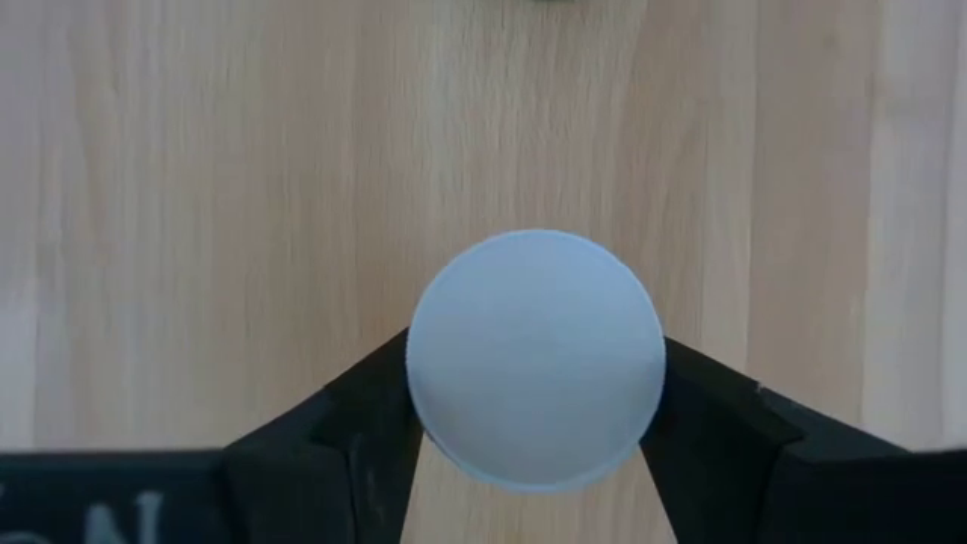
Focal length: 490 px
**Question:** What would you say the width of the white cap is?
A) 0.045 m B) 0.082 m C) 0.268 m D) 0.148 m
**Answer:** A) 0.045 m

